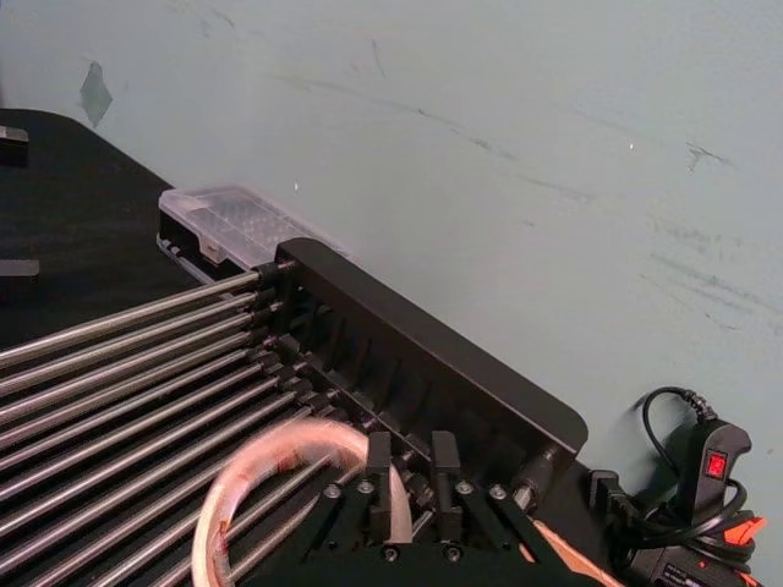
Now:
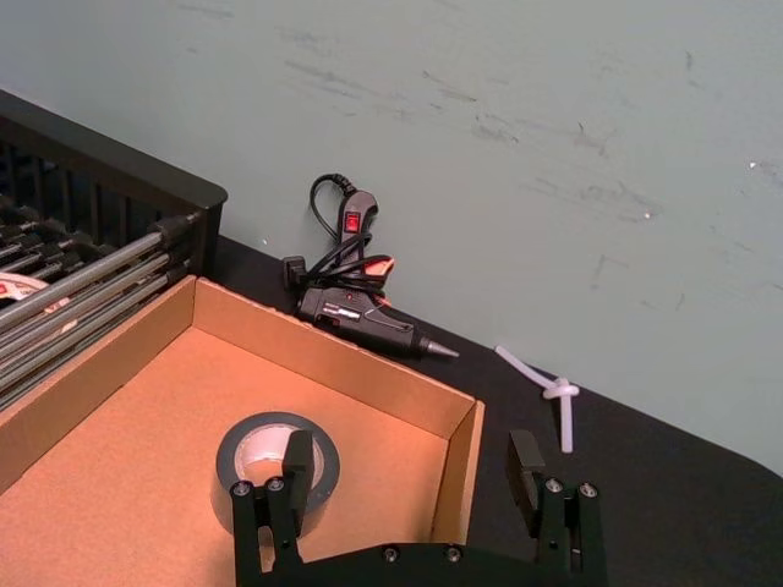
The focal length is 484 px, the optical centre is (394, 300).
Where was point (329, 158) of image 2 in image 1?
[682, 367]
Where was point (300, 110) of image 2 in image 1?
[655, 309]
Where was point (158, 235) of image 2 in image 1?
[527, 492]
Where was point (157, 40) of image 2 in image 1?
[489, 209]
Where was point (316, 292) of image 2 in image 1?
[657, 551]
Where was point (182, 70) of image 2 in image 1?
[510, 241]
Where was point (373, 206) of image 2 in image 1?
[747, 446]
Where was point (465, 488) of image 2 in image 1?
out of view
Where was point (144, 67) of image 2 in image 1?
[465, 231]
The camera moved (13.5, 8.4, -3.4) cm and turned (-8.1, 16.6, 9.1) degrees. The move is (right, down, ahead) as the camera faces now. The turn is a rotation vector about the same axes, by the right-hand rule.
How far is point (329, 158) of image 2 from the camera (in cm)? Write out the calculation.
In image 1: (682, 367)
Lens distortion: small
Corrected for the turn = (682, 367) rotated by (8.1, -16.6, -9.1) degrees = (517, 264)
Parallax in x = 517 - 329 = 188 px
Pixels from centre = 517 - 394 = 123 px
Depth = (focal length · move right - pixels from centre · move ahead) / parallax = (484 · 13.5 - 123 · (-3.4)) / 188 = (6534 - (-418.2)) / 188 = 6952.2 / 188 = 37.0 cm
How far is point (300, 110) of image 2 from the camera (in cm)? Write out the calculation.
In image 1: (655, 309)
Lens distortion: small
Corrected for the turn = (655, 309) rotated by (8.1, -16.6, -9.1) degrees = (490, 215)
Parallax in x = 490 - 300 = 190 px
Pixels from centre = 490 - 394 = 96 px
Depth = (focal length · move right - pixels from centre · move ahead) / parallax = (484 · 13.5 - 96 · (-3.4)) / 190 = (6534 - (-326.4)) / 190 = 6860.4 / 190 = 36.1 cm
